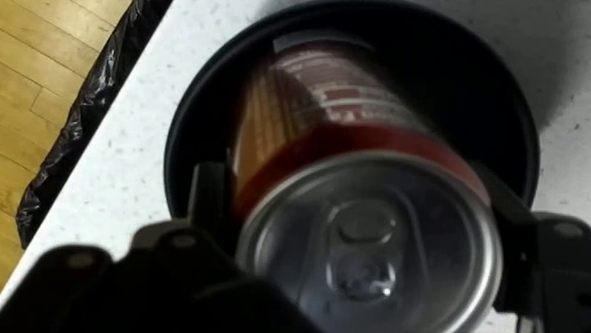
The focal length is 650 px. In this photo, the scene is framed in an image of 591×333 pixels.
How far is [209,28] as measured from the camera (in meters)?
0.245

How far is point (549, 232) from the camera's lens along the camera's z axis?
0.436 feet

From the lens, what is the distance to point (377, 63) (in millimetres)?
205

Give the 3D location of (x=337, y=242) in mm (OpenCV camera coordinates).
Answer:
(8, 16, 142)

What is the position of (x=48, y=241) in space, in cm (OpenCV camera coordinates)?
(-11.3, 3.5, 28.9)

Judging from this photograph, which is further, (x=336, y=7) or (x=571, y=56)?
(x=571, y=56)

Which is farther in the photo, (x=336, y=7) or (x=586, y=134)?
(x=586, y=134)

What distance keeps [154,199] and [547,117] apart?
16.4cm

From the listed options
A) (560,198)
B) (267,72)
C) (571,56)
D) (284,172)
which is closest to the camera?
(284,172)

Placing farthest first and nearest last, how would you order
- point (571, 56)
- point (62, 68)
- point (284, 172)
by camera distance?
1. point (62, 68)
2. point (571, 56)
3. point (284, 172)

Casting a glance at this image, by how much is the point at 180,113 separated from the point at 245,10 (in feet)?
0.173

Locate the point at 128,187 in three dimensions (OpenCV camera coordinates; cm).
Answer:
(-7.2, 0.9, 27.6)

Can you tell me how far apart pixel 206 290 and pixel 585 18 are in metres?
0.205

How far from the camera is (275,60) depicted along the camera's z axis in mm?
201

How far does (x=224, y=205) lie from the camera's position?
5.76 inches

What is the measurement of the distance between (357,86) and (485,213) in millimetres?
45

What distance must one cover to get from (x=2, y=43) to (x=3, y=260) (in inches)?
18.45

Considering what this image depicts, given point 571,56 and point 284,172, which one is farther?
point 571,56

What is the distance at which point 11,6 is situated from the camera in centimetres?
106.0

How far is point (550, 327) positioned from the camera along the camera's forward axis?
9.8 cm

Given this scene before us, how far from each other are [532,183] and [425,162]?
11.7cm

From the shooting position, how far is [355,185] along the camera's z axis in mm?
138

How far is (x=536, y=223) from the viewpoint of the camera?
5.44 inches
